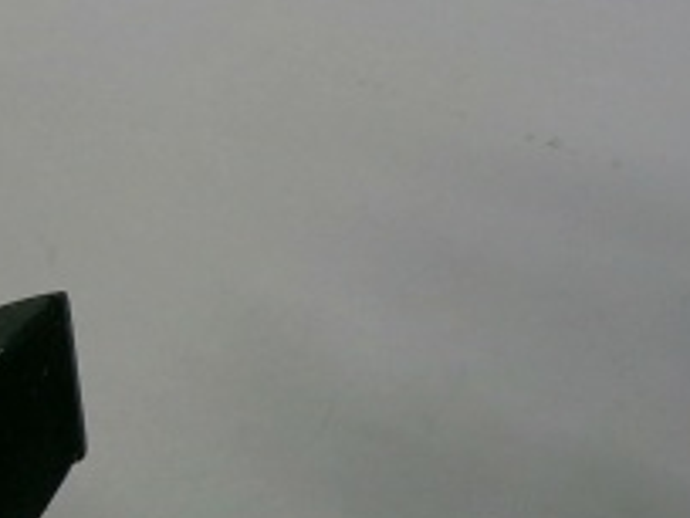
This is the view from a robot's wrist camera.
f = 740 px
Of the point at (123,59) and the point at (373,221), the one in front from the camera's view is the point at (373,221).
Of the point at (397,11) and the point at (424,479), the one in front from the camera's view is the point at (424,479).
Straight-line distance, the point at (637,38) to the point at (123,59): 139 mm.
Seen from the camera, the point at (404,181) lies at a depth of 167 mm.
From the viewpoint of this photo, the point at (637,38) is 185 mm away.
